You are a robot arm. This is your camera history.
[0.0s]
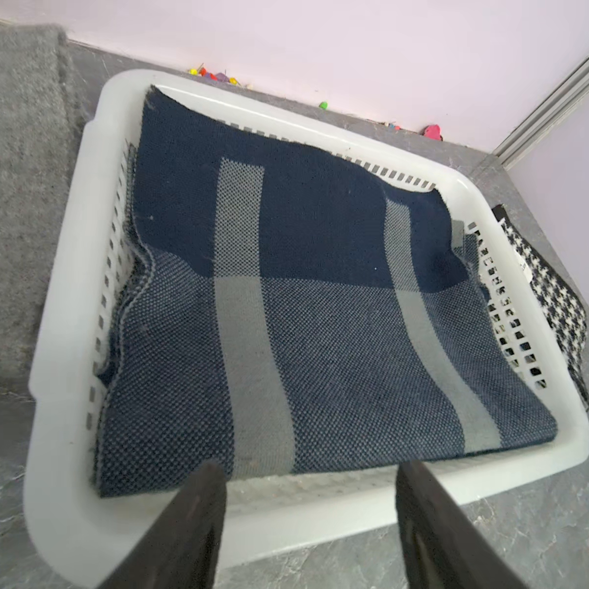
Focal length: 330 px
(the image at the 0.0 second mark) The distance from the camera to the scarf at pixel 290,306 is twenty-three centimetres.
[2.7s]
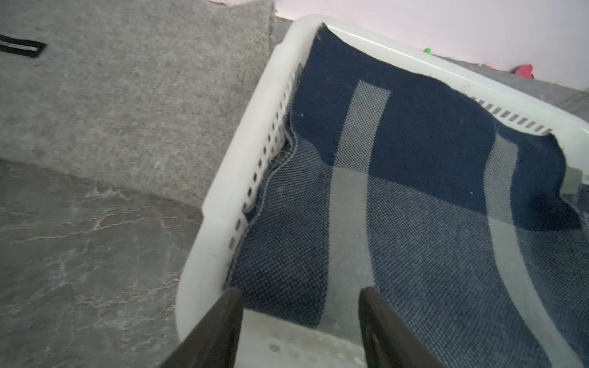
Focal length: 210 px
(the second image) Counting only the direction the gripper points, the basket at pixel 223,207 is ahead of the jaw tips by three centimetres.
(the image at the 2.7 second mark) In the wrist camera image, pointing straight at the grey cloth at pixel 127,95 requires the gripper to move up.
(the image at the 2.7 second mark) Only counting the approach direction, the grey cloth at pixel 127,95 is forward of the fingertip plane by fifteen centimetres.
